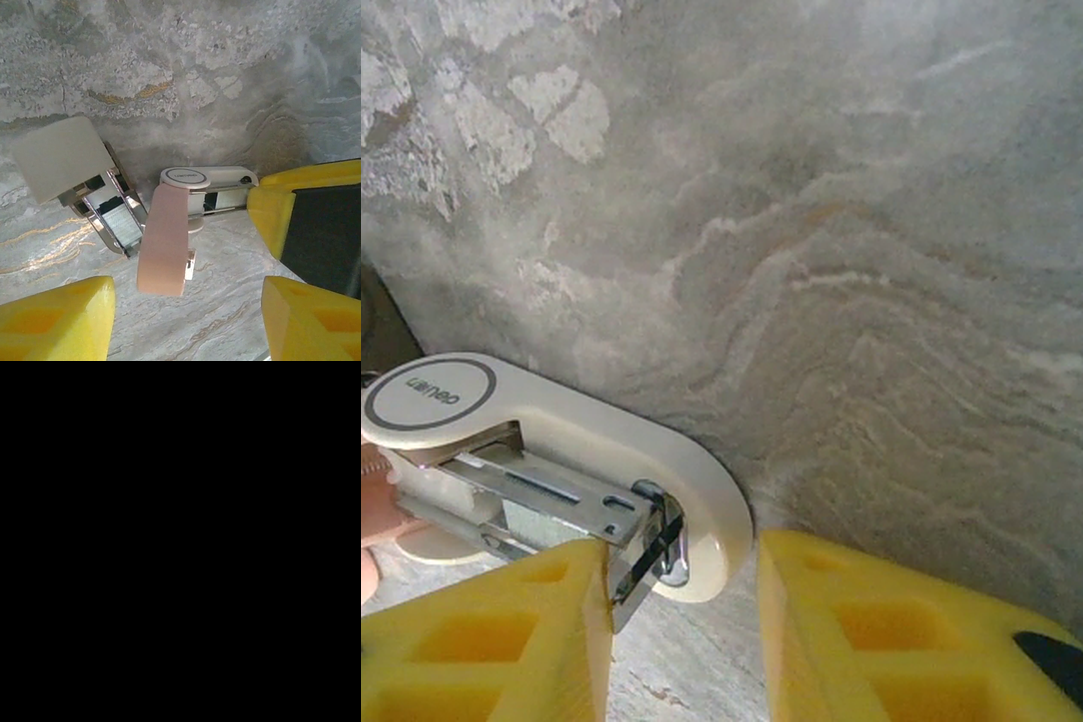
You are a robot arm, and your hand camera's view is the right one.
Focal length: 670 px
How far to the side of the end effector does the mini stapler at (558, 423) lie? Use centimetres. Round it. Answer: My estimate is 2 cm left.
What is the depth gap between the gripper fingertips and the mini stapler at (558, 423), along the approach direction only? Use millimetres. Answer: Looks like 16 mm.
